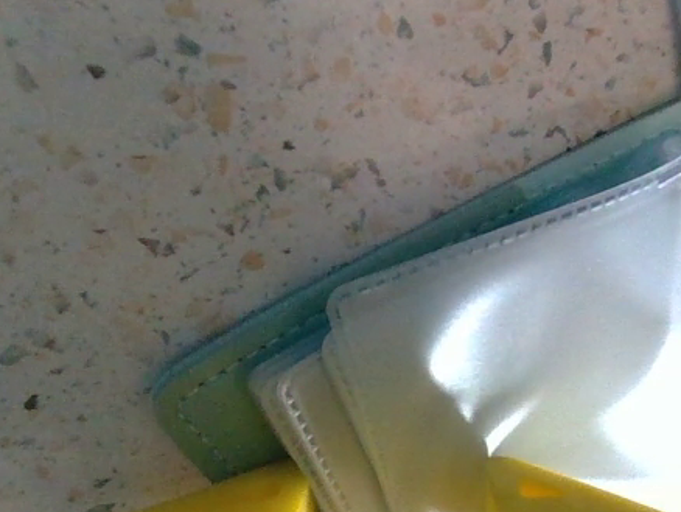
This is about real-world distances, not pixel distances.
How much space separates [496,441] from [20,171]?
70 millimetres

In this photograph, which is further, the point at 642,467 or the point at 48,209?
the point at 642,467

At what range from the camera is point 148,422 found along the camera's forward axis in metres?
0.09

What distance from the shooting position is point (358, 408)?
0.08 meters

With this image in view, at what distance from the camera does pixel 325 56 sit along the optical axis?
0.07 metres

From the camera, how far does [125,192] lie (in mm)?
73

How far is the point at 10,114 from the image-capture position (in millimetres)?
68

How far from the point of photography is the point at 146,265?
0.253 feet

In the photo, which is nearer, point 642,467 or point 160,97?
point 160,97

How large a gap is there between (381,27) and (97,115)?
0.114 ft

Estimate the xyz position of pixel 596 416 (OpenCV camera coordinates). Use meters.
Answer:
(0.039, 0.024, 0.088)

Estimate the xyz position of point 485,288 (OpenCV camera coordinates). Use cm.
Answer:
(1.8, 0.4, 7.5)

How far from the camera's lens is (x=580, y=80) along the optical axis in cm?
8.3

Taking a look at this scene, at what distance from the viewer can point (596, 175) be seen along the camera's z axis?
86 mm

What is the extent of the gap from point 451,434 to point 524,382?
0.01 metres

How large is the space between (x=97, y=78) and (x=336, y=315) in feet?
0.12

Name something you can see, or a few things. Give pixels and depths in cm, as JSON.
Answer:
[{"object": "green cover", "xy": [212, 413], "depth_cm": 8.5}]
